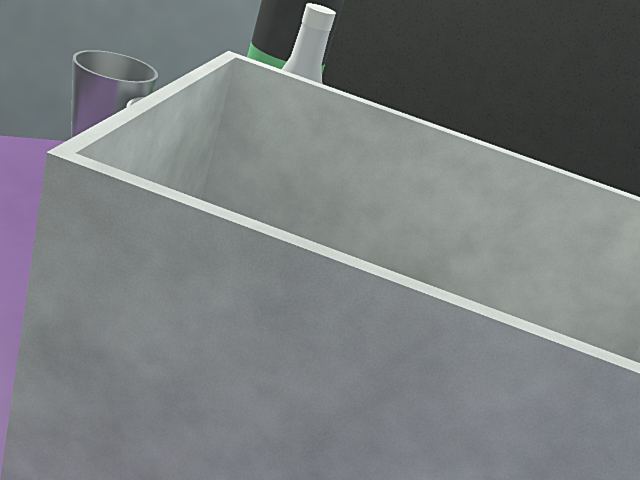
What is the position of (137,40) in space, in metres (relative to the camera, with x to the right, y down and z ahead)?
(-0.279, -0.305, 1.204)

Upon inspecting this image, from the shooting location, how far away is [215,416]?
0.40 m

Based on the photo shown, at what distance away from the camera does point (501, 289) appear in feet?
2.00

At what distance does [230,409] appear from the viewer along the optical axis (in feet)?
1.30

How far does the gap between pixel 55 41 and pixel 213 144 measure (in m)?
0.66

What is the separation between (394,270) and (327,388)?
0.843 ft

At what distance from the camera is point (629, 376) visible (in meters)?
0.34

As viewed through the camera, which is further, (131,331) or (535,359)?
(131,331)

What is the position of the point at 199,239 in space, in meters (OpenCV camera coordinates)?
(-0.055, 0.000, 0.361)

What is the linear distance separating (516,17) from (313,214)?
333.1 centimetres

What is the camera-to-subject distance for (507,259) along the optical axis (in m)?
0.60

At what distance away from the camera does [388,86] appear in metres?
3.92

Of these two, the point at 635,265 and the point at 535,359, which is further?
the point at 635,265

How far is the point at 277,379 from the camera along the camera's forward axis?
38.2cm

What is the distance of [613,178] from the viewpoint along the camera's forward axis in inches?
151.15

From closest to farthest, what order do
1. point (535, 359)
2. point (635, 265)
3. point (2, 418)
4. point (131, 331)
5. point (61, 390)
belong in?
point (535, 359)
point (131, 331)
point (61, 390)
point (2, 418)
point (635, 265)

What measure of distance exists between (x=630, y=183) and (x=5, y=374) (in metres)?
3.73

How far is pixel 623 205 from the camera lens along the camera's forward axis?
0.56 m

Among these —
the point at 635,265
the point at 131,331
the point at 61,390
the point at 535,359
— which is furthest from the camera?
the point at 635,265

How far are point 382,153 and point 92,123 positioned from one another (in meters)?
0.36

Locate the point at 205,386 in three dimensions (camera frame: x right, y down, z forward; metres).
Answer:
(-0.057, 0.073, 0.394)

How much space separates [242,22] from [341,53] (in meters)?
2.73
